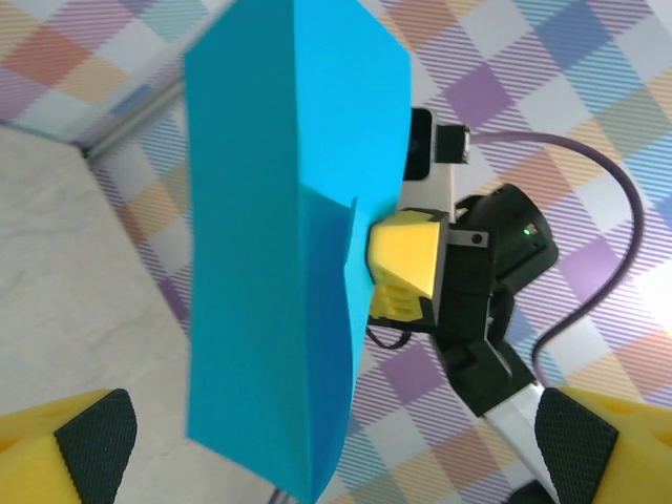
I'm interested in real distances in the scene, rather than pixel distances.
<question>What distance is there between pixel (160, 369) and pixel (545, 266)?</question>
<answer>54.7cm</answer>
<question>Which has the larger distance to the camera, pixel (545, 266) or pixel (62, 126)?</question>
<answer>pixel (62, 126)</answer>
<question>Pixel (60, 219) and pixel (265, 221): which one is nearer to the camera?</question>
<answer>pixel (265, 221)</answer>
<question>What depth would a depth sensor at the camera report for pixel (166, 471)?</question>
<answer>52.1cm</answer>
